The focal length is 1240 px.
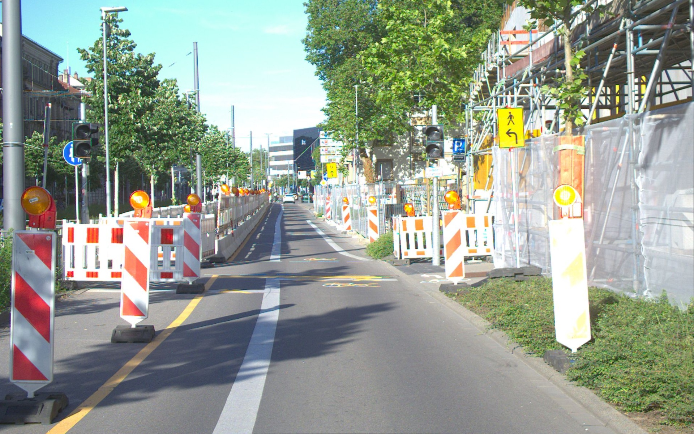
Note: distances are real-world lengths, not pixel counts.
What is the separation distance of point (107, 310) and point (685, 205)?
7782 mm

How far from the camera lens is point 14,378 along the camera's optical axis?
33.8 ft

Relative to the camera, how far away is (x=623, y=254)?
14748mm

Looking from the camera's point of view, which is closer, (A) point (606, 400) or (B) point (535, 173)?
(A) point (606, 400)

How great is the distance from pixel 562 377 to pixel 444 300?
27.8ft

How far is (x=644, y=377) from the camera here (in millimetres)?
8973

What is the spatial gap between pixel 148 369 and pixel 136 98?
23115 millimetres

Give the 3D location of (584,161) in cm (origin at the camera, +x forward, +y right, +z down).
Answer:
(1584, 307, -65)

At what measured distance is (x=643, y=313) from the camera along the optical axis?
11.7 meters

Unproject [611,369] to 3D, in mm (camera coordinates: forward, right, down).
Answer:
(9419, 2032, 1181)

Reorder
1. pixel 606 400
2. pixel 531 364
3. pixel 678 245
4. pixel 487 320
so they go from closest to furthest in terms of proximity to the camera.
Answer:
pixel 606 400
pixel 531 364
pixel 678 245
pixel 487 320

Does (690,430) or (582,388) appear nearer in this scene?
(690,430)

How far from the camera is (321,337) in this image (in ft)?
44.2

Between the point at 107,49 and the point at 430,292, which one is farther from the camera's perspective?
the point at 107,49

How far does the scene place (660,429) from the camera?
26.3 feet

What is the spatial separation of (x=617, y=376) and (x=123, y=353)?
16.5 feet

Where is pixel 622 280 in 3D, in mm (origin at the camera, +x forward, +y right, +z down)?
(15007, 3374, 810)

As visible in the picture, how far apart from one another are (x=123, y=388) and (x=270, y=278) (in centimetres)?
1318

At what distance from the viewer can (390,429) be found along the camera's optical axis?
322 inches

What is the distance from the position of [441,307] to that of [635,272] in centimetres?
377

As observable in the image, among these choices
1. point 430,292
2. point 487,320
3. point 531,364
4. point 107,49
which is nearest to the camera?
point 531,364

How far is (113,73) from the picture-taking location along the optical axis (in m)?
33.6

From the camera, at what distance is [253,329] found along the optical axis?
14176 mm
